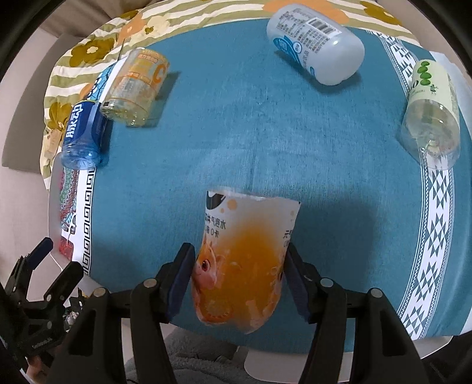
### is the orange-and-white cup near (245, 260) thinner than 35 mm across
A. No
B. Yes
A

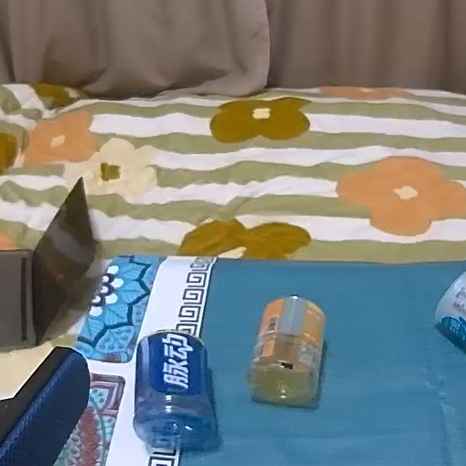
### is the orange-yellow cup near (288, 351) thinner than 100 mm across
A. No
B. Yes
B

